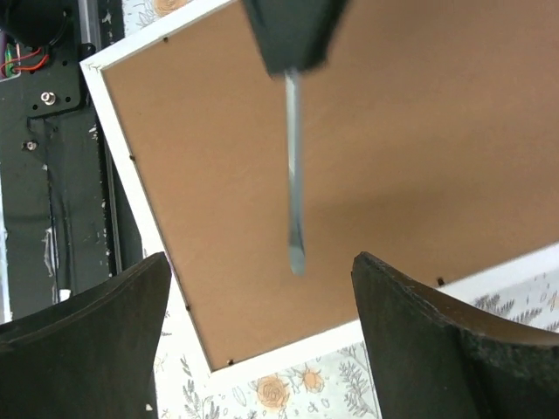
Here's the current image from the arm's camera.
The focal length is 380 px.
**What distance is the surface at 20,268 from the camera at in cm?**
38.4

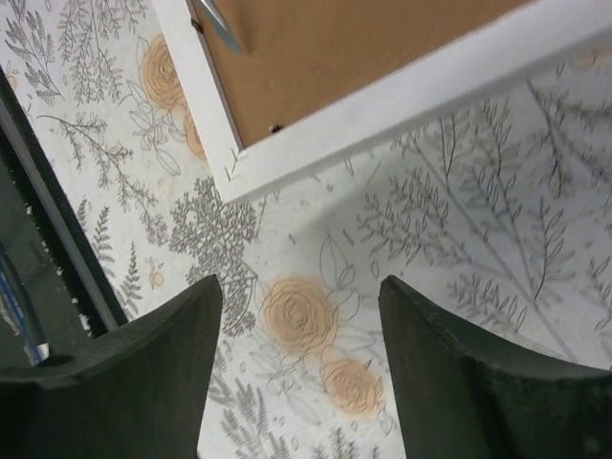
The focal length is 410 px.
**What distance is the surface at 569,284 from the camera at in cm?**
15.6

